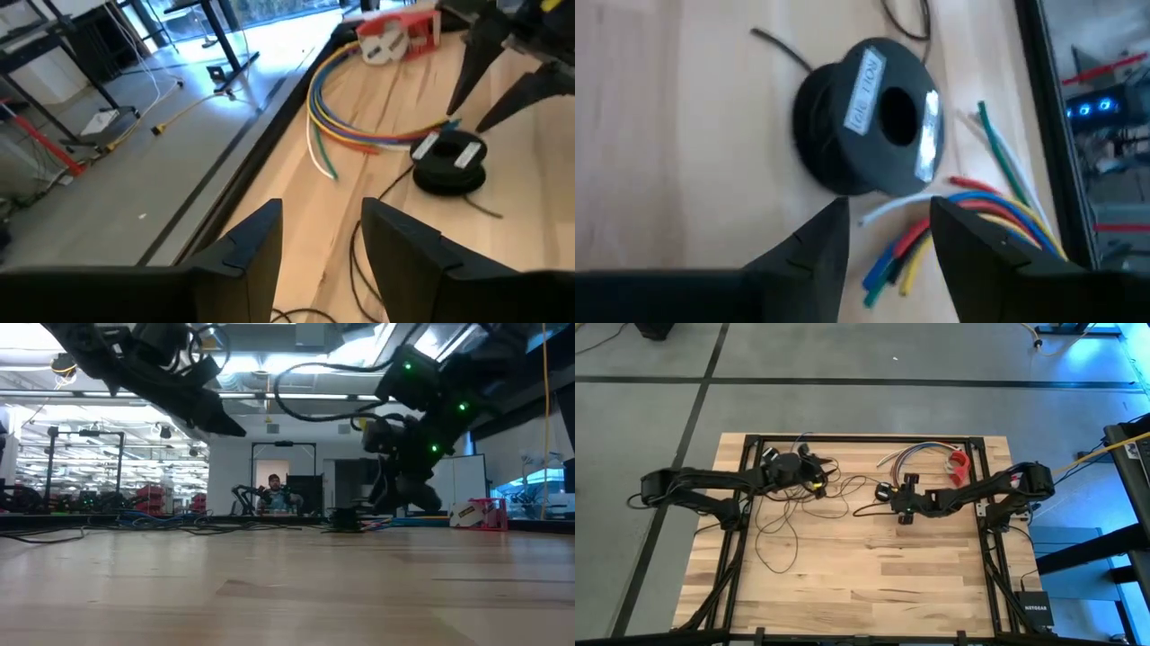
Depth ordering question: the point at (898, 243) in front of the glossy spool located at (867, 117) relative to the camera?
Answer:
No
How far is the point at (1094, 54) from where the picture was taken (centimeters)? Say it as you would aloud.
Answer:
Three hundred twenty-four centimetres
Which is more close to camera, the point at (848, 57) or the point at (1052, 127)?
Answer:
The point at (848, 57)
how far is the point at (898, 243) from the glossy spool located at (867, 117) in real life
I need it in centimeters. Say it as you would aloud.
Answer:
Seven centimetres
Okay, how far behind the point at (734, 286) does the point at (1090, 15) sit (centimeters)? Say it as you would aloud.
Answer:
Three hundred thirty-four centimetres
